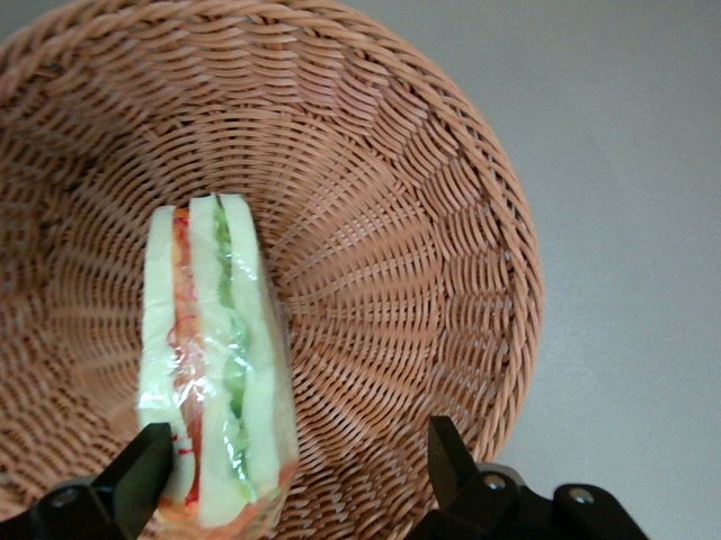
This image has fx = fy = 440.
Seen from the camera, the surface at (117, 281) lies at a depth of 23.1 cm.
Looking at the sandwich at pixel (213, 339) and the round reddish-brown wicker basket at pixel (393, 225), what sits nearer the lens is the sandwich.
The depth at the surface at (508, 354) is 21.0 cm.
The surface at (256, 27) lies at roughly 18.6 cm from the camera.
Along the depth axis, the surface at (5, 248) lies beyond the surface at (336, 33) by 3.3 cm.
The z-distance from the camera to the surface at (560, 461) is 28.1 cm.
